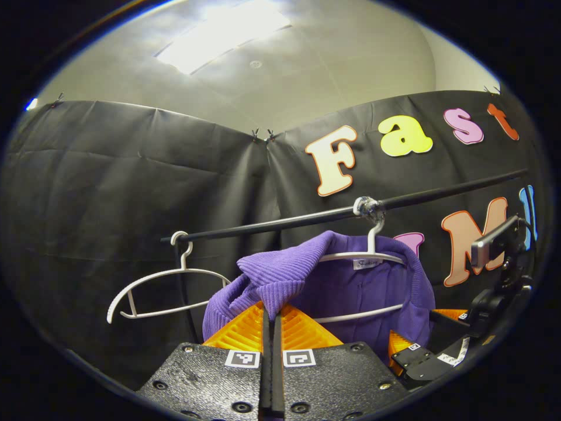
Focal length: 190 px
### Taking depth into account, what's the distance between the spot at (370,158) and the black rail seen at (273,225)? Roughly is fine.
0.60 meters

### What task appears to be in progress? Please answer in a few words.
Hanging a purple garment on a hanger

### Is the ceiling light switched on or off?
The ceiling light is switched on.

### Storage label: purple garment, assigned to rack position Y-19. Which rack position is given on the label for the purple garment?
The purple garment is assigned to rack position Y-19.

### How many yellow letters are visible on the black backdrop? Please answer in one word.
One

